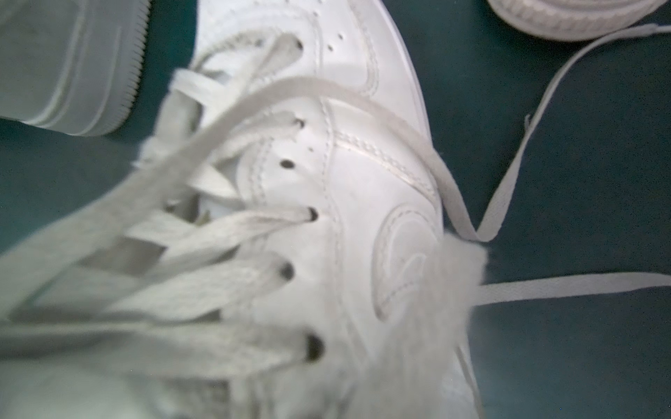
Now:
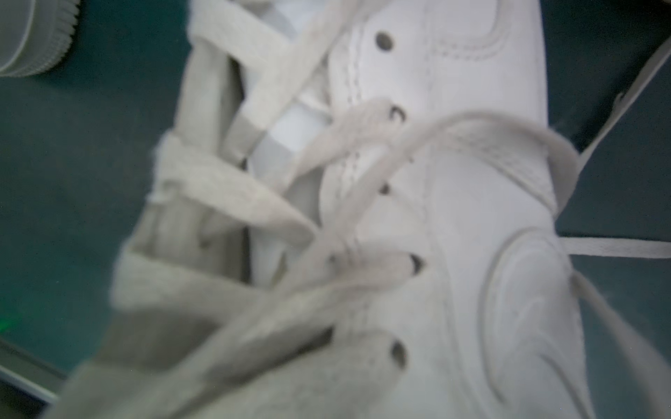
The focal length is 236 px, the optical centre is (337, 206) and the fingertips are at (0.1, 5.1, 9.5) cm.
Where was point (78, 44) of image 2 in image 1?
[133, 114]
